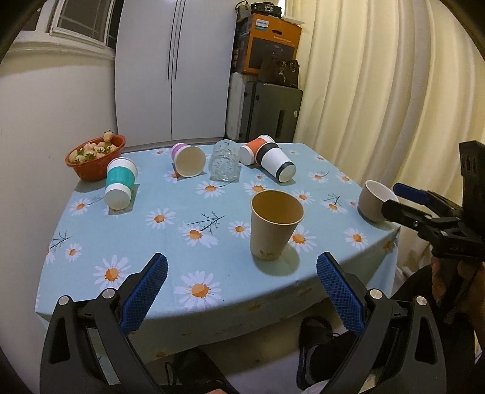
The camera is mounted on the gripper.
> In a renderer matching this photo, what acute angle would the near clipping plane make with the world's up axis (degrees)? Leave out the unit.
36
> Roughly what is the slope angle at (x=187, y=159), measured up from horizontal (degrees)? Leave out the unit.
83
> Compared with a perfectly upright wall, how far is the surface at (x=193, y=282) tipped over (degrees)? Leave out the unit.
90
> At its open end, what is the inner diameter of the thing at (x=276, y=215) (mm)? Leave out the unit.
64
